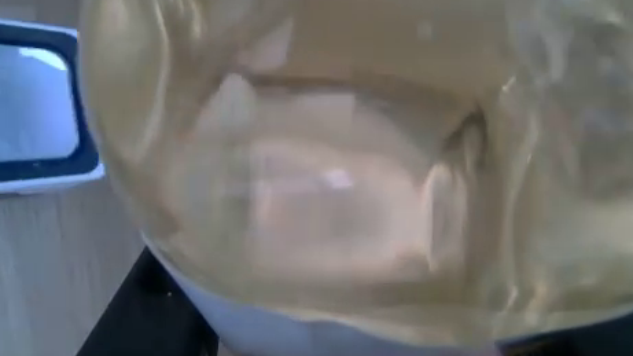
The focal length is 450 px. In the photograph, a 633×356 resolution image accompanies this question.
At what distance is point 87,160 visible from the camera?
1.029 ft

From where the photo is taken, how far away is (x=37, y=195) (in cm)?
30.0

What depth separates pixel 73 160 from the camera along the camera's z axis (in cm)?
30.6

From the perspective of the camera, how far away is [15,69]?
279mm

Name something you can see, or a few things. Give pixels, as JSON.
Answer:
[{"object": "bottle", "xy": [389, 138]}]

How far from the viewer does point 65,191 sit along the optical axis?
31.7cm

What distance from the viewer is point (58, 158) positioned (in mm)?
297
